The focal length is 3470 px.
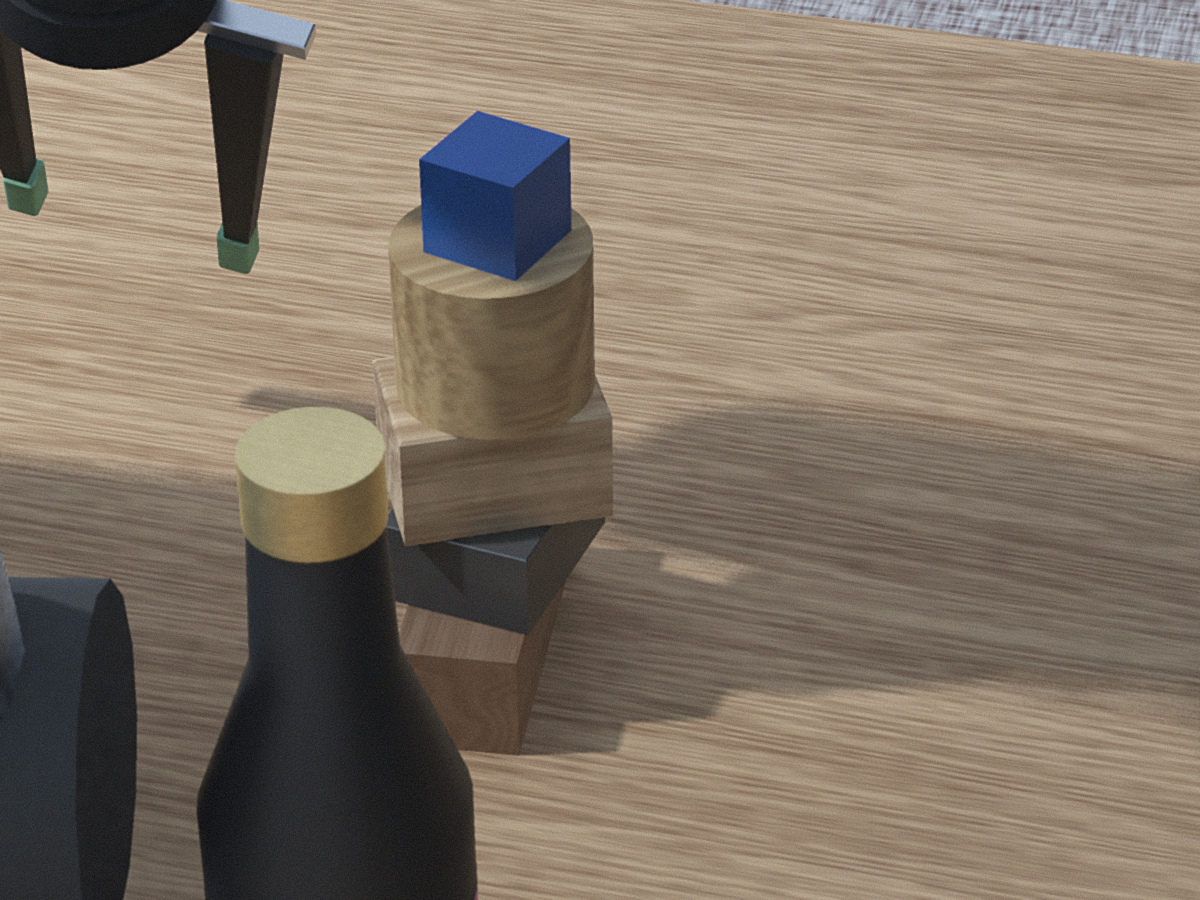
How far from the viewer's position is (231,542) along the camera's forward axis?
1054mm

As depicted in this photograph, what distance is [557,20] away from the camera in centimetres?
131.6

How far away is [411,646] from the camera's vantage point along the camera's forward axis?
3.147 feet

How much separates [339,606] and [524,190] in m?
0.22

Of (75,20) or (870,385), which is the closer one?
(75,20)

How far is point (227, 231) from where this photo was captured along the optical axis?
1.02 m

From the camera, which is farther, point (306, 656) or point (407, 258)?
point (407, 258)

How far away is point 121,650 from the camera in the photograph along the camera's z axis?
770 millimetres

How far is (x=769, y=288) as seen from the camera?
3.821ft

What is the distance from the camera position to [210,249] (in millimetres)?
1188

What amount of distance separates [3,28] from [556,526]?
202mm

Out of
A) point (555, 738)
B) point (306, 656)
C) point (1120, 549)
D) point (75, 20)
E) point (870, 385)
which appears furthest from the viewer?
point (870, 385)

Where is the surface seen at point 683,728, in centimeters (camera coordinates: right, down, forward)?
(2.4, 7.9, 98.1)

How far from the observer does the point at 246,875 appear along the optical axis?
0.73 metres

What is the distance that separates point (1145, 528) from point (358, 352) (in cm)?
26.4

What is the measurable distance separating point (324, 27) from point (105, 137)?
109mm

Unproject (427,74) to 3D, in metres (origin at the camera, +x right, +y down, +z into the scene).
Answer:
(-0.064, -0.139, 1.284)
